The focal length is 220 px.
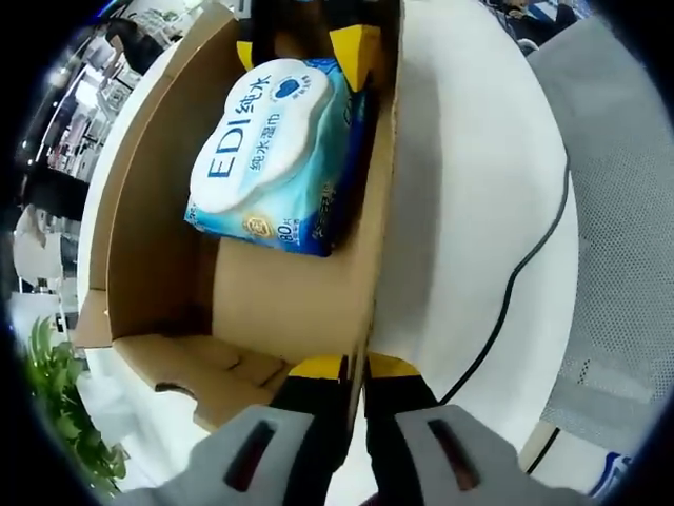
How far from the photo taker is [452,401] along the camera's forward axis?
120mm

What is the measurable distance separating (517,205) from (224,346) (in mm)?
238

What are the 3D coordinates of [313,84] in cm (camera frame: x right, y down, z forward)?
(-1.9, -8.9, 8.9)

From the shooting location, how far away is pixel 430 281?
0.132m

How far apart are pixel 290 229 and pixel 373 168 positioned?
0.241ft

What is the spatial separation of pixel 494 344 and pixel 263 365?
0.510ft

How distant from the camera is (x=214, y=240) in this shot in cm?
15.3

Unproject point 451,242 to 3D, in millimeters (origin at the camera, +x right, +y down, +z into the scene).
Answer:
(65, -9, 131)

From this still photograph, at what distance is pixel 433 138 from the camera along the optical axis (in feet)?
0.455

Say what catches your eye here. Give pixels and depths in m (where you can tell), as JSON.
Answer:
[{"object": "pack", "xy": [279, 153], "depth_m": 0.088}, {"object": "white round counter", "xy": [463, 179], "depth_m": 0.133}, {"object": "black cable", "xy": [516, 273]}, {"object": "grey mesh chair", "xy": [621, 211]}]

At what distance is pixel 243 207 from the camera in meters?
0.095

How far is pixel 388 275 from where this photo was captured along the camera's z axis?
136mm

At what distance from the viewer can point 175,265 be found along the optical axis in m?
0.127

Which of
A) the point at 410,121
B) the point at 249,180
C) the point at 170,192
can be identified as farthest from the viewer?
the point at 410,121

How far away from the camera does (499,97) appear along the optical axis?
0.131 meters

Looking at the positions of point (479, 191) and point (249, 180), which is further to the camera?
point (479, 191)

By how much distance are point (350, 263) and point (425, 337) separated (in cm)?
6.8

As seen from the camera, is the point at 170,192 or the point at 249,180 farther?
the point at 170,192
